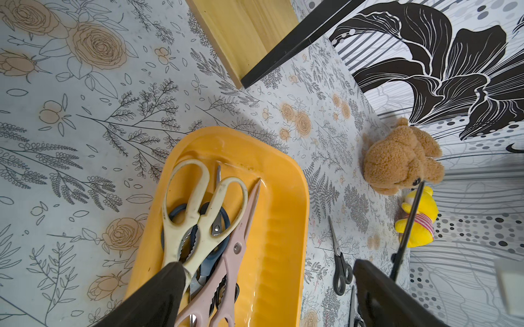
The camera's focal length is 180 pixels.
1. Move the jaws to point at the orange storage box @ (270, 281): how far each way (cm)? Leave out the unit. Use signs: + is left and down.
(-0.7, 13.8)
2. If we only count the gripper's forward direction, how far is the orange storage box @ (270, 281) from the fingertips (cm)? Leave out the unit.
8.2
